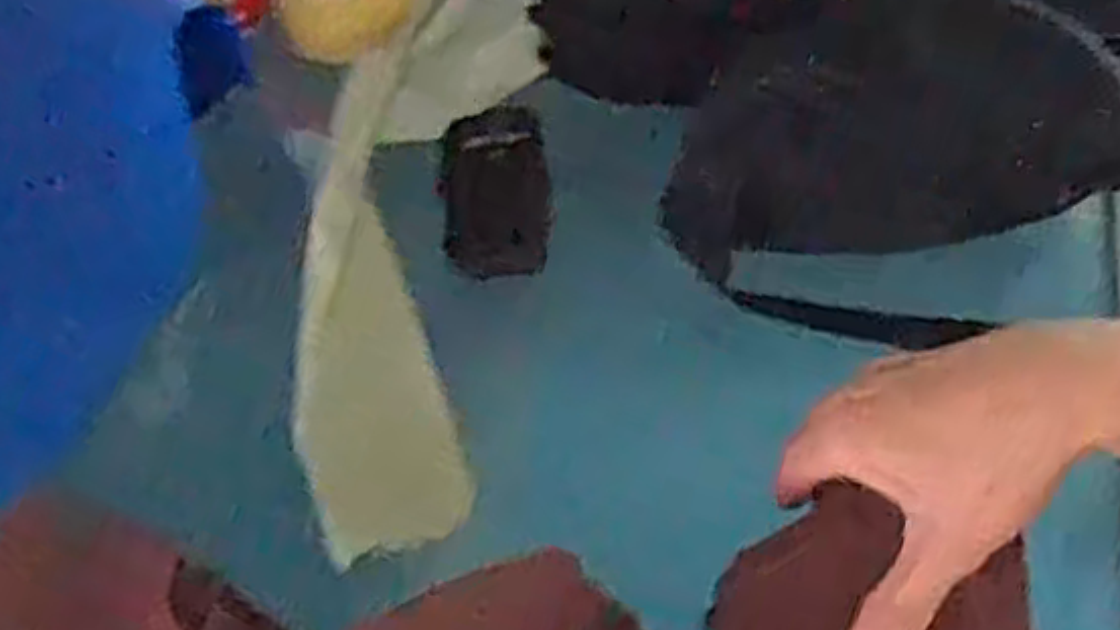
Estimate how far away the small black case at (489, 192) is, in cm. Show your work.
Opposite edges: (487, 110), (503, 279)
Real size ≈ 8.8 cm
Size in the image = √((503 − 487)² + (279 − 110)²) = 170 px
Focal length ≈ 1260 px
Distance = focal length × real size ÷ size in the image = 1260 × 8.8 ÷ 170 = 65.2 cm
